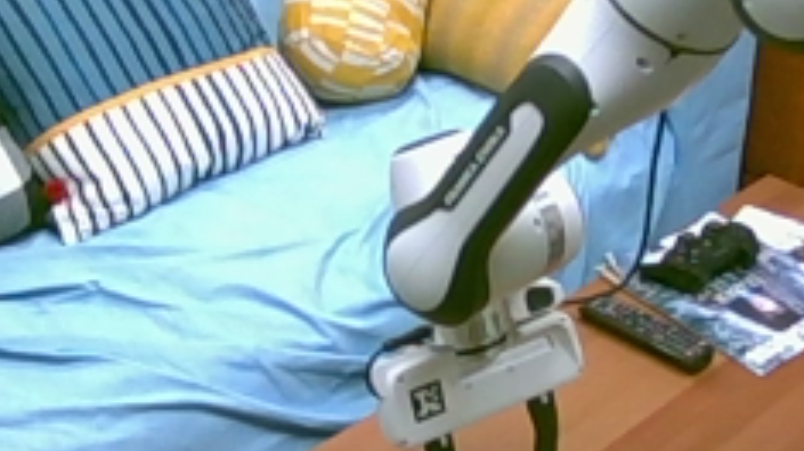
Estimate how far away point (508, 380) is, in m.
1.220
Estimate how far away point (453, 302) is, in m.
1.028
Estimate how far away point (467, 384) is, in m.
1.198
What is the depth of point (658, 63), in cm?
91.9
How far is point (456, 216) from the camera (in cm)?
100.2
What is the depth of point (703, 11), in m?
0.891
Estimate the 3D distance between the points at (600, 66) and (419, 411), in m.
0.384
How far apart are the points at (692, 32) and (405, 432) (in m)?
0.449
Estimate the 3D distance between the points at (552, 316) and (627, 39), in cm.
36.2
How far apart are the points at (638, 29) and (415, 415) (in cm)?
42.0
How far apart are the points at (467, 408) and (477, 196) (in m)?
0.273
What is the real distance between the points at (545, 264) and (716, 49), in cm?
24.3
